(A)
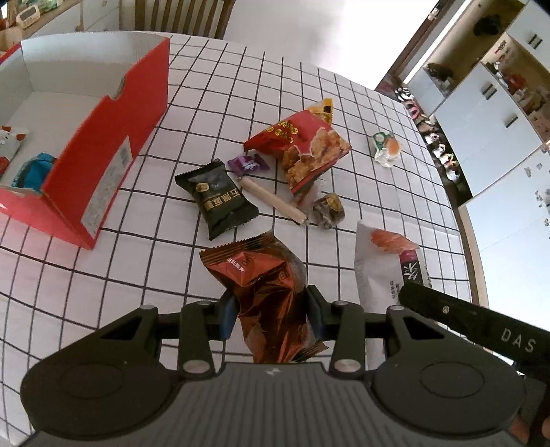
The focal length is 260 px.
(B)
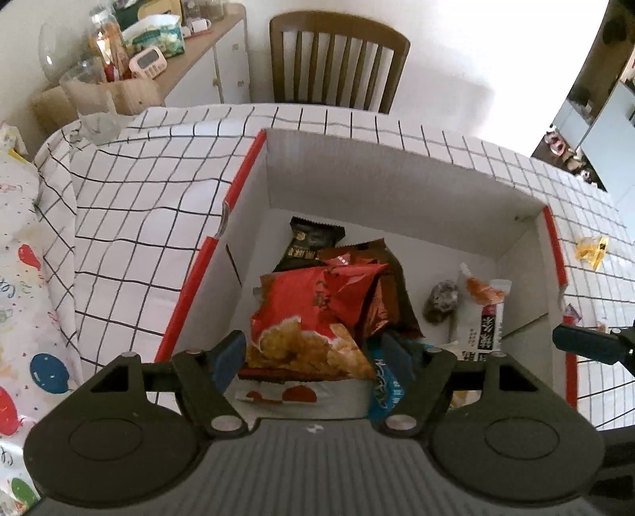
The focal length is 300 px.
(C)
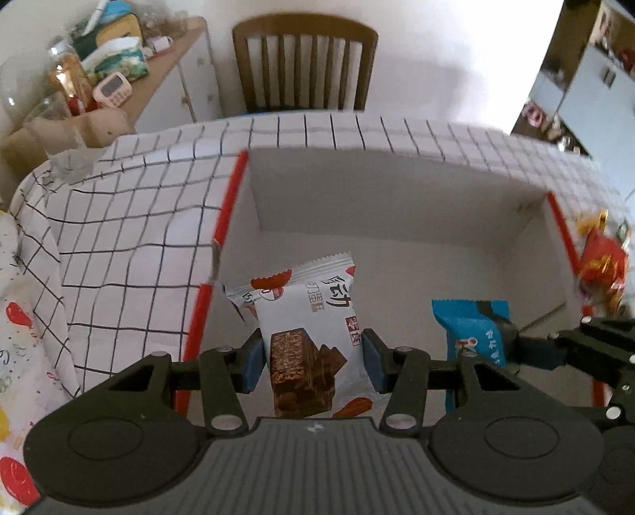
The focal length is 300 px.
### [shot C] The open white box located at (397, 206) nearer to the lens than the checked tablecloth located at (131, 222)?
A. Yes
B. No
A

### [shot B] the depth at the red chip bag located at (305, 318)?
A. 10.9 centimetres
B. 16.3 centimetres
B

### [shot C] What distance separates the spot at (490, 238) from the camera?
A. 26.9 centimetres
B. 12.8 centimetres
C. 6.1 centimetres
A

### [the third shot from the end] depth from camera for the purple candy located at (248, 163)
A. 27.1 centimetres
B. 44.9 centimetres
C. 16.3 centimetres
A

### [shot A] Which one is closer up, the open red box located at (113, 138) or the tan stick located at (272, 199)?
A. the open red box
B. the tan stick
A

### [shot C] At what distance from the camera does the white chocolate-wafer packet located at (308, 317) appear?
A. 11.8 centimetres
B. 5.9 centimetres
A

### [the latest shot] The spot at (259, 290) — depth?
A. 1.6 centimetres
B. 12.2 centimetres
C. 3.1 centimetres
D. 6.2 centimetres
B

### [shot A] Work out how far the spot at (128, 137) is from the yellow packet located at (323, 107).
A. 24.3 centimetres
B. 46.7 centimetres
A

